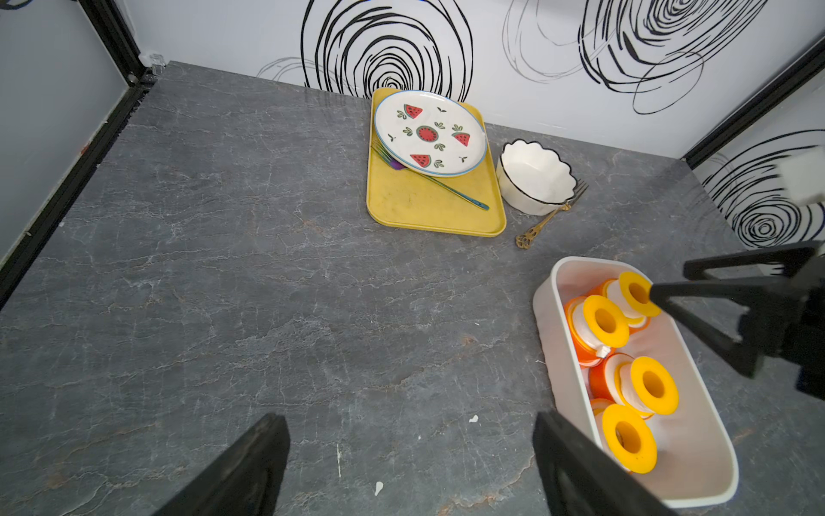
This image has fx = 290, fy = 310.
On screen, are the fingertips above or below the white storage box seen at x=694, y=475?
above
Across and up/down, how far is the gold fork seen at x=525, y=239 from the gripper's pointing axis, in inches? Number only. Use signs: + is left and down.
(-7.3, 3.6)
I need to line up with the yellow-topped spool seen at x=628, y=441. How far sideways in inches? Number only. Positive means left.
-9.0
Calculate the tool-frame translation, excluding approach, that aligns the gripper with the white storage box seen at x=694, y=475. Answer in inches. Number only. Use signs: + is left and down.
(-11.9, 9.4)
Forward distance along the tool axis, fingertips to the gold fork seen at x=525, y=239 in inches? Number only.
14.3
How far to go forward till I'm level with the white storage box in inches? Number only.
4.4
